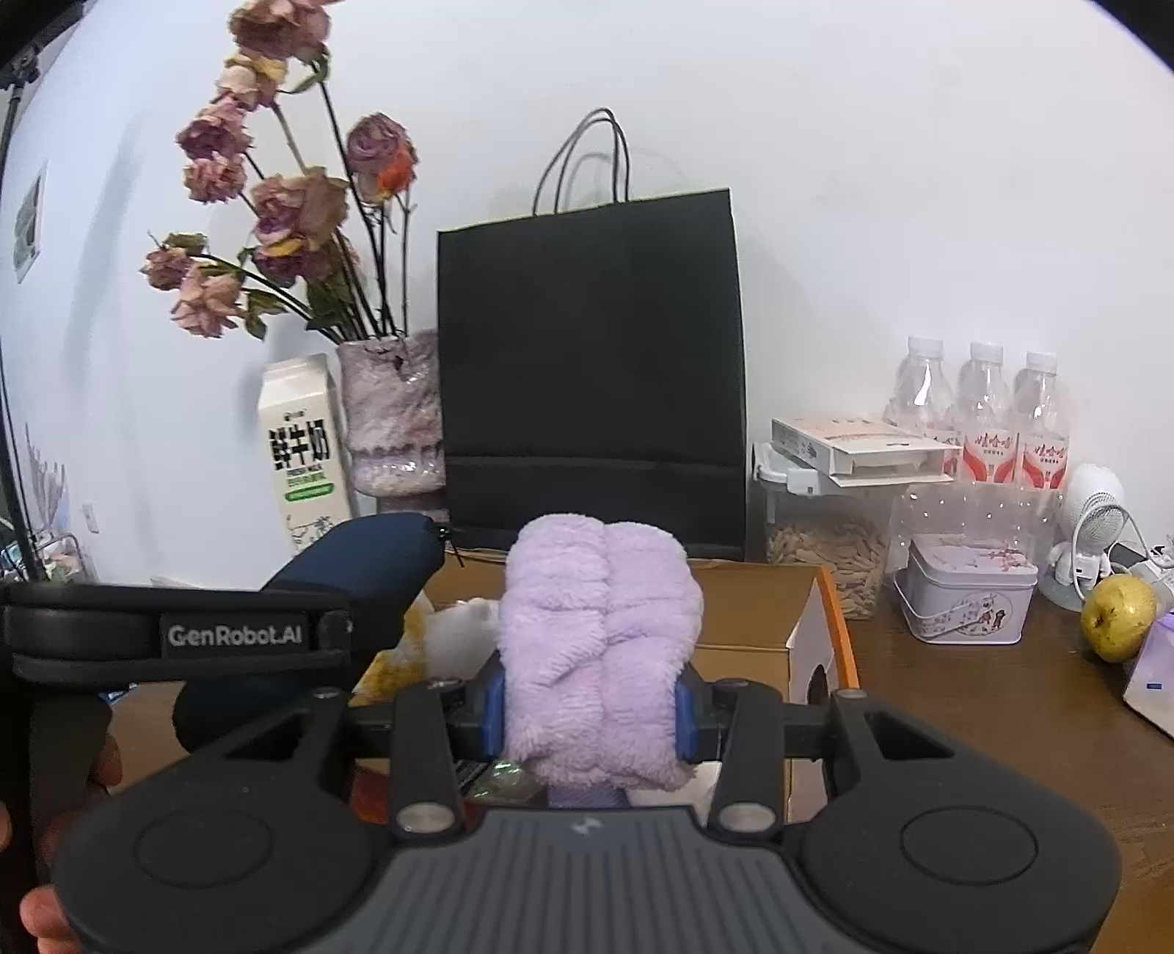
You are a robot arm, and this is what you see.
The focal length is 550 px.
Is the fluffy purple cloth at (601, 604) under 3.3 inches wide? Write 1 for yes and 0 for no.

1

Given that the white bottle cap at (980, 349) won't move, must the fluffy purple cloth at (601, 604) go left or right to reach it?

right

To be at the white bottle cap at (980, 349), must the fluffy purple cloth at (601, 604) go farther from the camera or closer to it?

farther

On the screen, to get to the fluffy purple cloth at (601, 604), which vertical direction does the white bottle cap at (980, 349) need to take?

down

